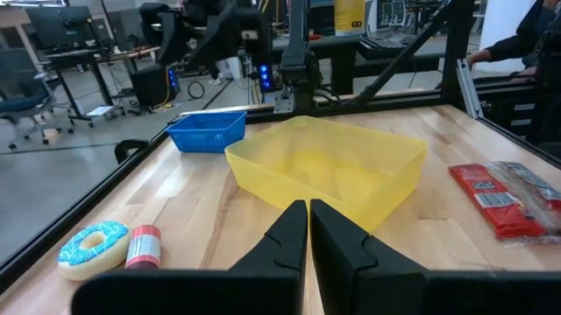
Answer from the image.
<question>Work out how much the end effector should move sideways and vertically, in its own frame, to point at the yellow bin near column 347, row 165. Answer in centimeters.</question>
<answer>10.1 centimeters to the right, 12.3 centimeters down</answer>
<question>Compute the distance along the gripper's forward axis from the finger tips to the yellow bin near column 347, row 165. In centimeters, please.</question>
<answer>36.5 centimeters</answer>
